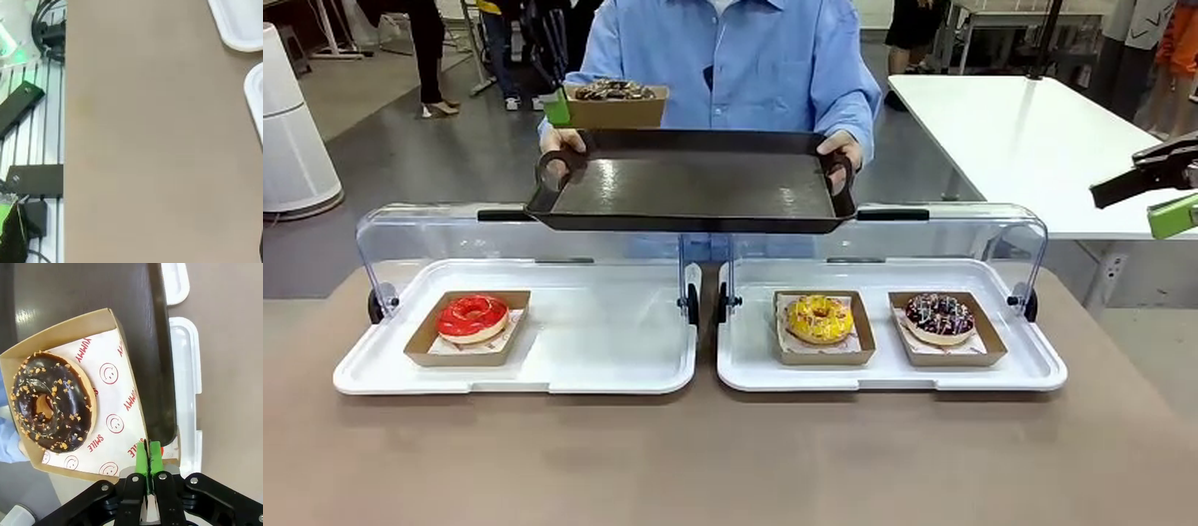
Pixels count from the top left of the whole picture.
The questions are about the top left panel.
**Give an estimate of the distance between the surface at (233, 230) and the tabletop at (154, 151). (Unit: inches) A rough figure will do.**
roughly 6 inches

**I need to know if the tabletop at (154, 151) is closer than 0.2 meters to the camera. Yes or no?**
No

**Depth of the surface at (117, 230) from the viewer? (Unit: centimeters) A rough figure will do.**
It's 51 centimeters away.

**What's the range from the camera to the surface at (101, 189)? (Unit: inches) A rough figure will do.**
Around 22 inches.

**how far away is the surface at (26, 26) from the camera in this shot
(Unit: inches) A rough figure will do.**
The camera is 38 inches from the surface at (26, 26).

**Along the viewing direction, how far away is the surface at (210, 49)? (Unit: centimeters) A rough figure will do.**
I'd estimate 64 centimeters.

